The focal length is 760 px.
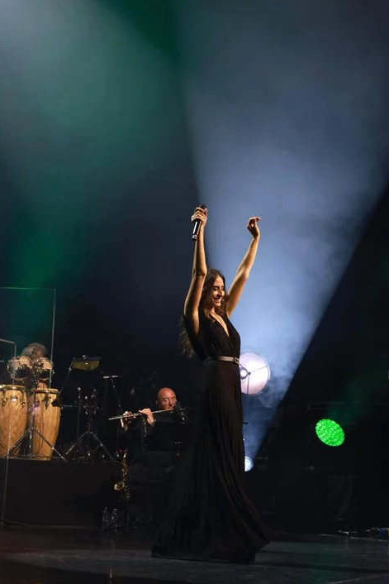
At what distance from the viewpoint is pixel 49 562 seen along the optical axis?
3.47 meters

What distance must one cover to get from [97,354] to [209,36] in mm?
4246

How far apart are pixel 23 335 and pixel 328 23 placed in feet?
15.8

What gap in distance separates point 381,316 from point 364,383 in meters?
0.71

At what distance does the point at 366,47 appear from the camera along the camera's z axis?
7071mm

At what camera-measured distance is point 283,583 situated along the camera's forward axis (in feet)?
9.77

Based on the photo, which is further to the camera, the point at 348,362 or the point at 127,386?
the point at 127,386

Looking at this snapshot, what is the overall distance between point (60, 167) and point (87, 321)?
2213mm

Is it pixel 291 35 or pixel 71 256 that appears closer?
pixel 291 35

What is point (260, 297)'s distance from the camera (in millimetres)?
7559

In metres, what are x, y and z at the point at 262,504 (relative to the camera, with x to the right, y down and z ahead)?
(0.67, 2.09, 7.43)

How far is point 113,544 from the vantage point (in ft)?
15.8

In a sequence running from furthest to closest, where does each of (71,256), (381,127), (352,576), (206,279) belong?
1. (71,256)
2. (381,127)
3. (206,279)
4. (352,576)

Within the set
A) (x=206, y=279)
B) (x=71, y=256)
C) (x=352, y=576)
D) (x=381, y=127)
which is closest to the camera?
(x=352, y=576)

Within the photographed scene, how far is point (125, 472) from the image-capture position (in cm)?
698

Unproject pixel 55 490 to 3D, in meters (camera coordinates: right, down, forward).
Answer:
(-1.31, 1.87, 7.11)

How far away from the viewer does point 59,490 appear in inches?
281

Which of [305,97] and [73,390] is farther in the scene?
[73,390]

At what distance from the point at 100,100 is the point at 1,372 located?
10.2 ft

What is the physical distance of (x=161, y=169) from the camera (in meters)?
8.46

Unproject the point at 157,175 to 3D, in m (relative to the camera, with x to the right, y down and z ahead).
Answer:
(-0.42, -1.30, 8.51)

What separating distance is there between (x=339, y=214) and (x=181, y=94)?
82.5 inches

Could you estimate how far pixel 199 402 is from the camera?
4052 mm
